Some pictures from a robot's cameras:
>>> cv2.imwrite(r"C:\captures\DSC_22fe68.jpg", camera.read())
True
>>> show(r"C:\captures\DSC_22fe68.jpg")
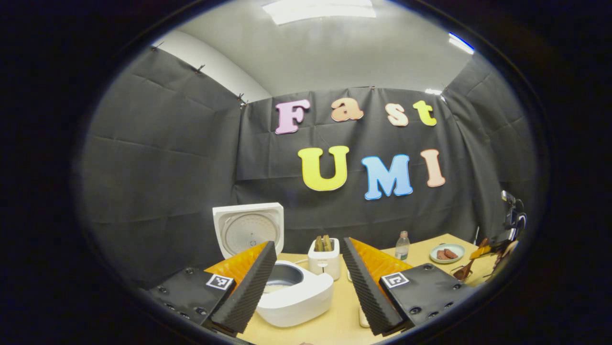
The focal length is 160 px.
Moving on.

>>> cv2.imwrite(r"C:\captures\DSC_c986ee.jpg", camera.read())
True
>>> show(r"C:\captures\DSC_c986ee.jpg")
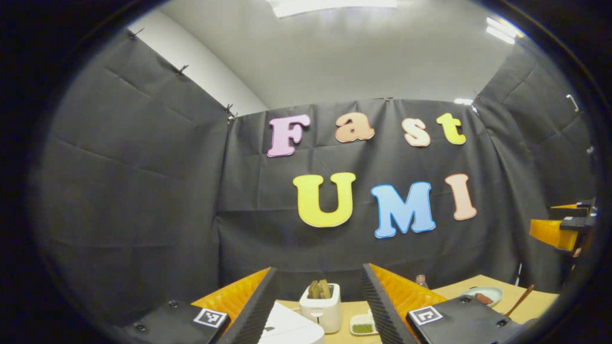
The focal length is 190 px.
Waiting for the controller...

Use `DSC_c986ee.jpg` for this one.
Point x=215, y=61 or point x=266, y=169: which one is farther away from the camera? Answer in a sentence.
Of point x=215, y=61 and point x=266, y=169, the one sitting further away is point x=215, y=61.
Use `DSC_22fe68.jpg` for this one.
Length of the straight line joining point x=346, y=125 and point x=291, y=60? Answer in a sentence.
The segment joining point x=346, y=125 and point x=291, y=60 has a length of 84.2in.
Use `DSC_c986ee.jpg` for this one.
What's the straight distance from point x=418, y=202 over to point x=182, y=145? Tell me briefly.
Straight-line distance, point x=418, y=202 to point x=182, y=145: 54.1in.
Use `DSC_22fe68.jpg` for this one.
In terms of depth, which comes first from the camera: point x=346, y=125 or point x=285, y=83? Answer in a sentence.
When point x=346, y=125 and point x=285, y=83 are compared by distance to the camera, the closer is point x=346, y=125.
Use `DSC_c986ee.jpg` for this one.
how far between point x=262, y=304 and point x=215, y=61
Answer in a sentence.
Between point x=262, y=304 and point x=215, y=61, the distance is 126.2in.
